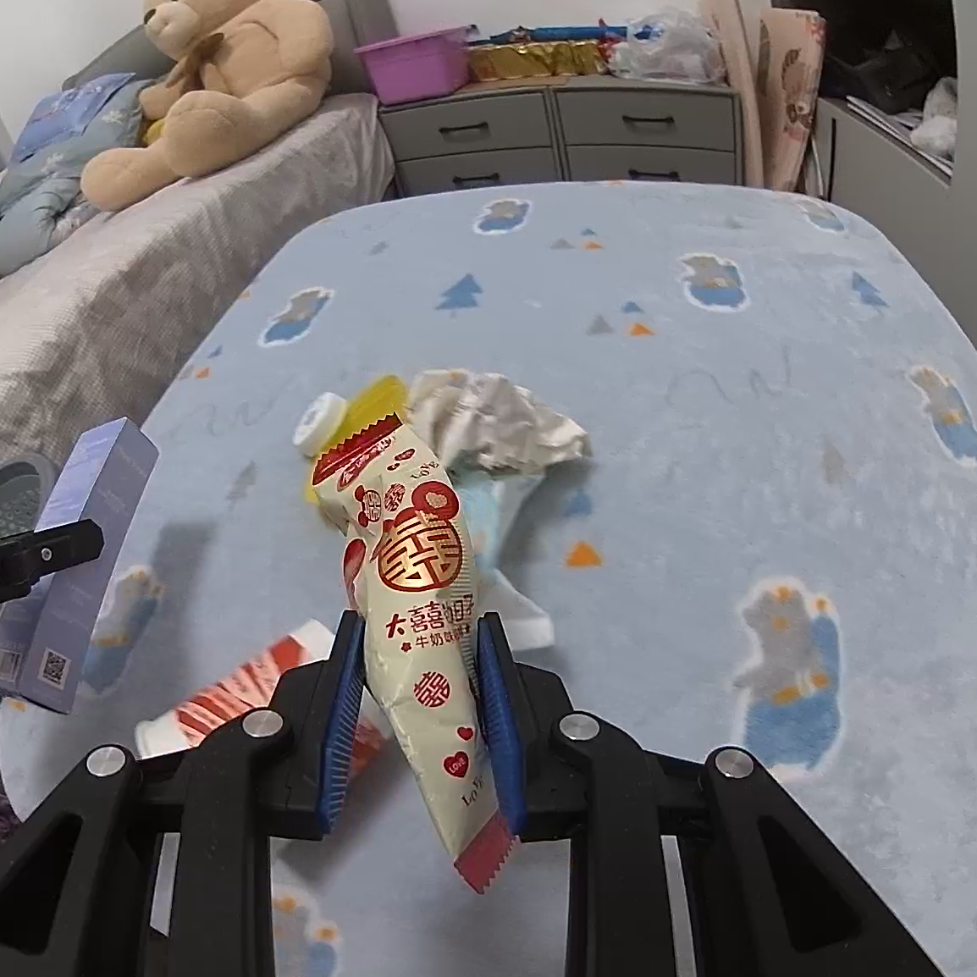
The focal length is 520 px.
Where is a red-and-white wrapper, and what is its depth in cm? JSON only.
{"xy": [379, 485], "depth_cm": 12.9}
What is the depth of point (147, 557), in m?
0.295
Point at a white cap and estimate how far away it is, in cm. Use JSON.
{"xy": [328, 409], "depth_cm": 28.9}
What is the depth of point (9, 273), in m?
1.203
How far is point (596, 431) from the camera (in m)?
0.266
